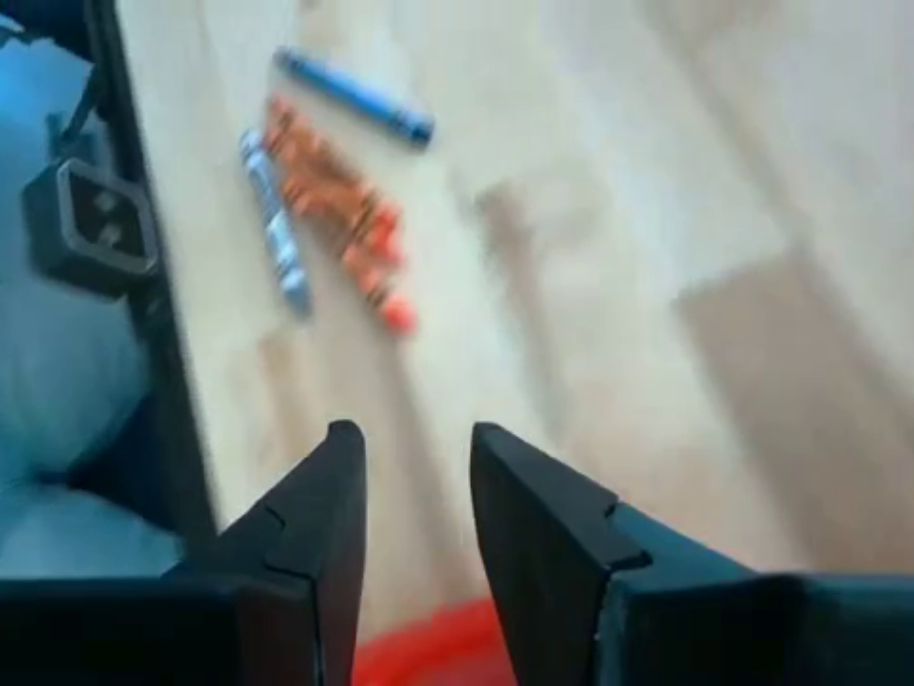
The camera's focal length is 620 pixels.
Horizontally, the blue crayon at (370, 103) is offset from the gripper to the left.
From the wrist cam's viewpoint, getting the tool on the blue crayon at (370, 103) means going up.
Only counting the approach direction, the blue crayon at (370, 103) is forward of the fingertip plane by 17.2 cm.
